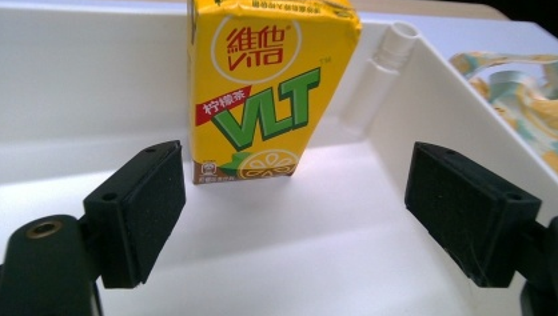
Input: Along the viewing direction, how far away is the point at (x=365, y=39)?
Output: Approx. 182 mm
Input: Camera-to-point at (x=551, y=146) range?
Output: Approx. 176 mm
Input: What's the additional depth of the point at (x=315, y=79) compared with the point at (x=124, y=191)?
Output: Approx. 53 mm
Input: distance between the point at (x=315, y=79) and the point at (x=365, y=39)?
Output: Approx. 81 mm
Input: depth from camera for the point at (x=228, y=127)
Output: Approx. 137 mm
